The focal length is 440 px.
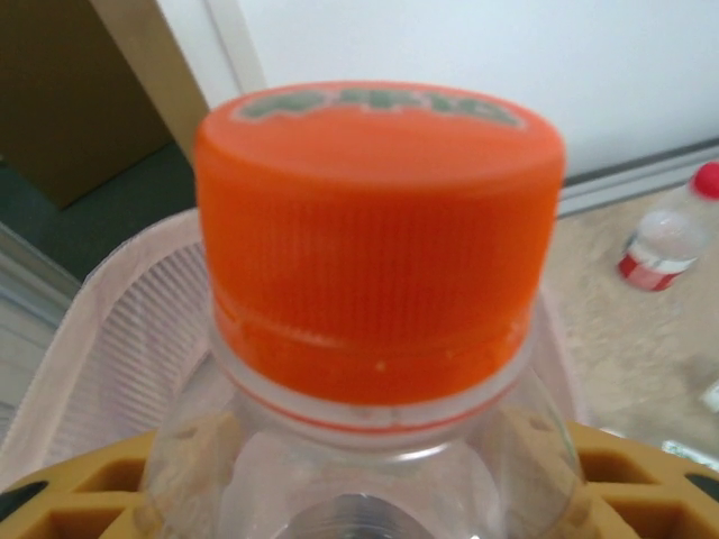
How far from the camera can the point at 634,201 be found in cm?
57.3

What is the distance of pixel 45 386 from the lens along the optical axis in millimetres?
216

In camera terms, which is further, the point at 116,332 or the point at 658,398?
the point at 658,398

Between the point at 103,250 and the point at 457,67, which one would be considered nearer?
the point at 457,67

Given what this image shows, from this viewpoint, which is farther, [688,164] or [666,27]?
[688,164]

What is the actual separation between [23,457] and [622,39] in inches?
25.12

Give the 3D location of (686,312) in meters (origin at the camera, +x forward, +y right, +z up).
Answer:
(0.486, 0.373, -0.052)

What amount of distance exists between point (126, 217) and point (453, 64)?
165.0 cm

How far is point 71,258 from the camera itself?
168.2 cm

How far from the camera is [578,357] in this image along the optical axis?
47.7cm

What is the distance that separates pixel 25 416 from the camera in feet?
0.68

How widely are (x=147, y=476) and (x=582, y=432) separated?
0.239ft

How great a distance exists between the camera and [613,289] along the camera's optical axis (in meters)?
0.51

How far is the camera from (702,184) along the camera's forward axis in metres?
0.37

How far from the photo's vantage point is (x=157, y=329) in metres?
0.28

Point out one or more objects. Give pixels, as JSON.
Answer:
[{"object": "orange cap", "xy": [379, 224]}]

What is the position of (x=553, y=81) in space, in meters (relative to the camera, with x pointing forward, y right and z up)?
(0.514, 0.235, 0.219)

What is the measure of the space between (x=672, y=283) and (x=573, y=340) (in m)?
0.14
